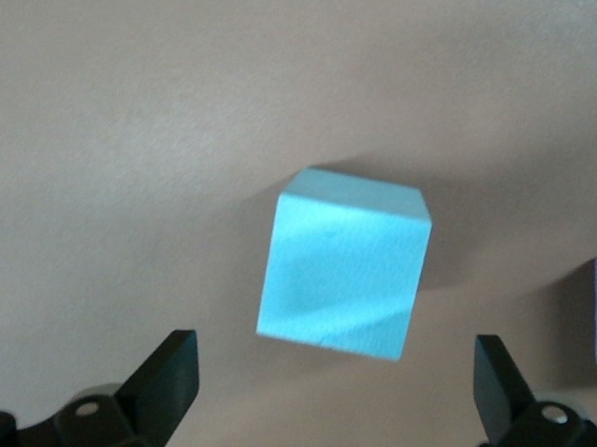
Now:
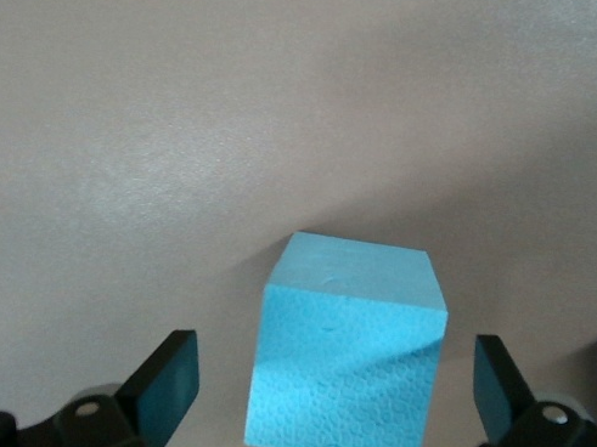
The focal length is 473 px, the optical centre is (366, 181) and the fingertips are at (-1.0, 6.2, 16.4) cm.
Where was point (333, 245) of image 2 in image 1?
[339, 178]
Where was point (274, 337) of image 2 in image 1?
[285, 239]
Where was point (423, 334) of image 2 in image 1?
[410, 241]
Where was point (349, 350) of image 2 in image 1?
[348, 252]
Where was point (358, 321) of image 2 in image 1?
[356, 229]
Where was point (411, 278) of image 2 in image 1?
[403, 202]
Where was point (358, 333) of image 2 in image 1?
[355, 239]
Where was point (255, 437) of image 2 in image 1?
[267, 326]
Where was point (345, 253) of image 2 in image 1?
[349, 183]
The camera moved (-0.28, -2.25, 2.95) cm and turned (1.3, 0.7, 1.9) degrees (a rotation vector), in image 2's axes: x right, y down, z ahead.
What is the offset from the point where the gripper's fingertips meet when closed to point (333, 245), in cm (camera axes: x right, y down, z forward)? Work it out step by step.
In image 1: (339, 178)
Lens distortion: small
With the camera's turn undone = (339, 178) rotated by (-1.3, -0.7, -1.9) degrees = (333, 190)
Disparity in y = 190 - 245 = -55 px
Pixels from centre = 190 - 181 = 9 px
Depth = (focal length * move down - pixels from centre * move ahead) / disparity = (473 * (-2.25) - 9 * 2.95) / (-55) = (-1064.25 - 26.55) / (-55) = -1090.8 / (-55) = 19.8 cm
Right of the camera = (x - centre x) * depth / focal length = (333 - 366) * 19.8 / 473 = -1.4 cm
Down from the camera = (y - centre y) * depth / focal length = (245 - 181) * 19.8 / 473 = 2.7 cm
From the fingertips = (right, down, depth) - fingertips = (-1.4, 2.7, 19.8) - (-1.0, 6.2, 16.4) = (-0.4, -3.5, 3.4) cm
Between the fingers? no
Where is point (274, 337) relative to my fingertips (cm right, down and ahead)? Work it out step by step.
In image 1: (285, 239)
Lens distortion: small
With the camera's turn undone = (285, 239) rotated by (-1.3, -0.7, -1.9) degrees = (281, 253)
Disparity in y = 253 - 337 = -84 px
Pixels from centre = 253 - 181 = 72 px
Depth = (focal length * move down - pixels from centre * move ahead) / disparity = (473 * (-2.25) - 72 * 2.95) / (-84) = (-1064.25 - 212.4) / (-84) = -1276.65 / (-84) = 15.2 cm
Right of the camera = (x - centre x) * depth / focal length = (274 - 366) * 15.2 / 473 = -3.0 cm
Down from the camera = (y - centre y) * depth / focal length = (337 - 181) * 15.2 / 473 = 5.0 cm
From the fingertips = (right, down, depth) - fingertips = (-3.0, 5.0, 15.2) - (-1.0, 6.2, 16.4) = (-2.0, -1.2, -1.2) cm
Between the fingers? maybe
